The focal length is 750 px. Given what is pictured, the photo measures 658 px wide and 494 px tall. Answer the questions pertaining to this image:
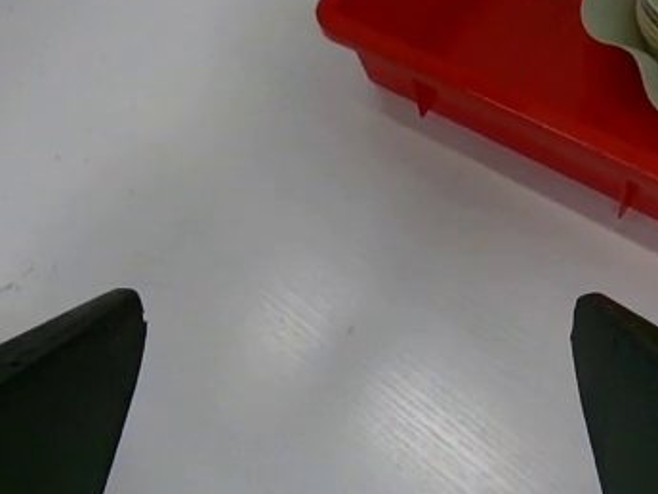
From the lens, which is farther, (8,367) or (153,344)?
(153,344)

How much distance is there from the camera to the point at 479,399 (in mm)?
412

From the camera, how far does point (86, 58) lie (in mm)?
612

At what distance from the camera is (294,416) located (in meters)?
0.44

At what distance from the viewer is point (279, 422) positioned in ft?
1.44

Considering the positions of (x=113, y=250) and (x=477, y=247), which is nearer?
(x=477, y=247)

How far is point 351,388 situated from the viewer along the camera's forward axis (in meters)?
0.44

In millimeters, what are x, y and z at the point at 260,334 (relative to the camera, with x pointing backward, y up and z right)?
(-466, -53, -41)

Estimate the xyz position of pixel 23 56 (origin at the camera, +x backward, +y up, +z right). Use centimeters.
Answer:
(-63.3, 15.9, -25.3)

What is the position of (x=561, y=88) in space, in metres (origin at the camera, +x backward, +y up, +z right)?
(-0.476, 0.104, 0.152)

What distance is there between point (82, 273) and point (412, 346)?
236 millimetres

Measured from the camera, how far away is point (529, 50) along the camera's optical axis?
0.50 metres

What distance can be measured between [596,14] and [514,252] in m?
0.15

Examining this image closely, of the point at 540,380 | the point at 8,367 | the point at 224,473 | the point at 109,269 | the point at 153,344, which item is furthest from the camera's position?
the point at 109,269

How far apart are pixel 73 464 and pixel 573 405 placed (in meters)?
0.33

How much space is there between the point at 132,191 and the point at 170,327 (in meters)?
0.11

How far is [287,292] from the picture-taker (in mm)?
473

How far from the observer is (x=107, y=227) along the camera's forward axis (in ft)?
1.75

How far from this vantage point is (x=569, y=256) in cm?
43.1

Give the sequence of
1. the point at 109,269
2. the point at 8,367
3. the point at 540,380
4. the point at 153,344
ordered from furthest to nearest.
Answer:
the point at 109,269 → the point at 153,344 → the point at 540,380 → the point at 8,367

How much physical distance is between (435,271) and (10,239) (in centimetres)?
31.1

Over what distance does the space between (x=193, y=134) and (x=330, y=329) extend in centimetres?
18.9

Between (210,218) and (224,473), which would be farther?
(210,218)
